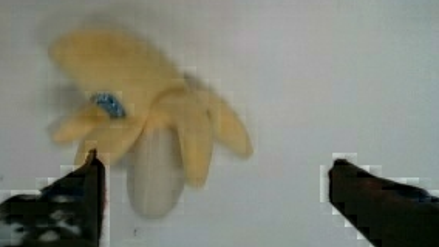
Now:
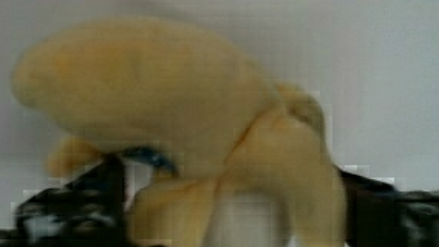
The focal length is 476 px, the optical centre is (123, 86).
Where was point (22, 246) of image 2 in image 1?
on the gripper
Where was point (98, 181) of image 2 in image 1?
on the gripper
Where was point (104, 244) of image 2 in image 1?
on the gripper
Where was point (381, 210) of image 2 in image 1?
on the gripper
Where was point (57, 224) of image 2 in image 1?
on the gripper
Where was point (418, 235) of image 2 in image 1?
on the gripper
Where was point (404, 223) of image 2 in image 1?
on the gripper
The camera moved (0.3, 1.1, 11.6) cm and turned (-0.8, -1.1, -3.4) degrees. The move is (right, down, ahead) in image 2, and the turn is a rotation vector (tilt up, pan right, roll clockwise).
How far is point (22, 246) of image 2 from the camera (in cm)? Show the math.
Match in image 1: it moves with the camera, so can't triangulate
Depth: about 10.0 cm
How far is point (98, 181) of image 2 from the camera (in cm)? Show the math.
Match in image 1: it moves with the camera, so can't triangulate
Depth: about 13.8 cm
